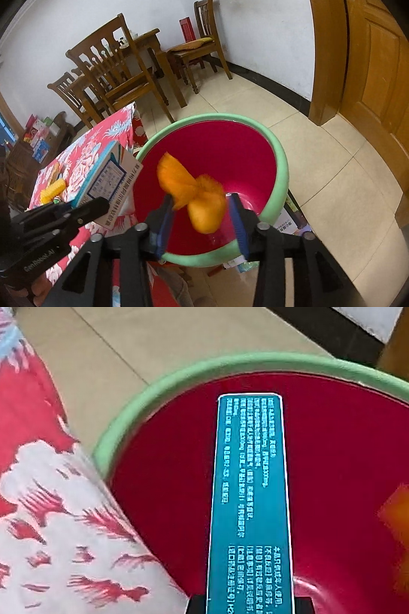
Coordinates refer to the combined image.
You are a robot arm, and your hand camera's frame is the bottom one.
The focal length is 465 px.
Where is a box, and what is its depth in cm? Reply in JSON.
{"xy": [251, 532], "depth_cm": 11.1}
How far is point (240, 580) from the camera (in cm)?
10.3
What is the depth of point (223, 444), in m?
0.128
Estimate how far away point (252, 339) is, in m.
1.228
